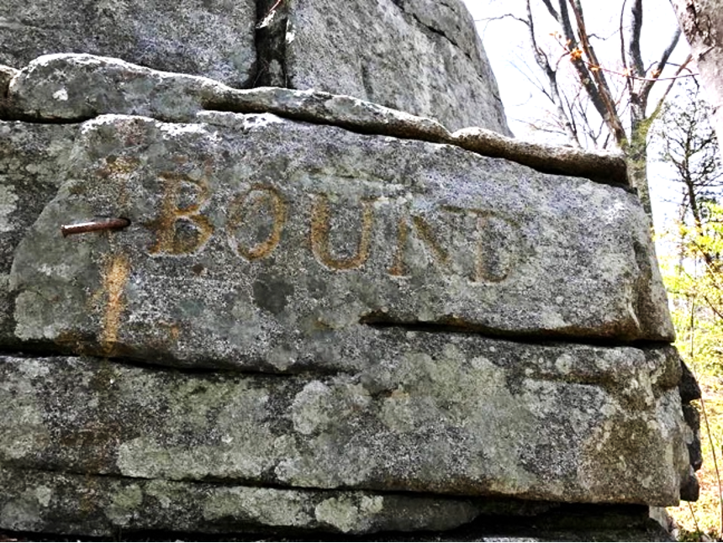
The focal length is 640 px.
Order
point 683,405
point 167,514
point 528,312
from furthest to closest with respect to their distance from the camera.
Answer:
point 683,405 → point 528,312 → point 167,514

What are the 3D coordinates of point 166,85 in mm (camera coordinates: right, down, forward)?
(-680, -651, 2225)

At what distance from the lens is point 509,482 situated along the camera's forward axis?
206 cm

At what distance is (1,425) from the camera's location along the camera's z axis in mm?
1882

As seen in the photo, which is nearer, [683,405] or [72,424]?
[72,424]

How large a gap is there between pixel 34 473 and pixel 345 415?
937mm

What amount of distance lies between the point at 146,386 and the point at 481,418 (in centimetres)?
108

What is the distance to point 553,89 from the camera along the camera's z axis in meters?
11.9

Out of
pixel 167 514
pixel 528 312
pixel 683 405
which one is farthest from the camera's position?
pixel 683 405

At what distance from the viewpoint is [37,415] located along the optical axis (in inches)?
74.8

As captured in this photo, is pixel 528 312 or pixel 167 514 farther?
pixel 528 312

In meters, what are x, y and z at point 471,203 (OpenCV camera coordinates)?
(0.40, -0.25, 2.34)

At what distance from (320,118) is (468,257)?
731 millimetres

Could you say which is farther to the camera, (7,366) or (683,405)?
(683,405)

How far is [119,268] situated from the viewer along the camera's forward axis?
6.66 ft

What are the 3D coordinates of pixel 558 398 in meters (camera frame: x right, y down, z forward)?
(0.67, 0.43, 2.17)

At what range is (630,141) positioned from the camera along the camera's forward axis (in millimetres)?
9469

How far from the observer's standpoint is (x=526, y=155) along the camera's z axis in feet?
8.20

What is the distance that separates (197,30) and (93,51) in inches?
18.6

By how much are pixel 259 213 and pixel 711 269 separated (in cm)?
433

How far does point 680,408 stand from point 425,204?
1215 mm

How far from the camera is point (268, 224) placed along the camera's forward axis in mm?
2148

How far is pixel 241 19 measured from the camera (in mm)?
3066
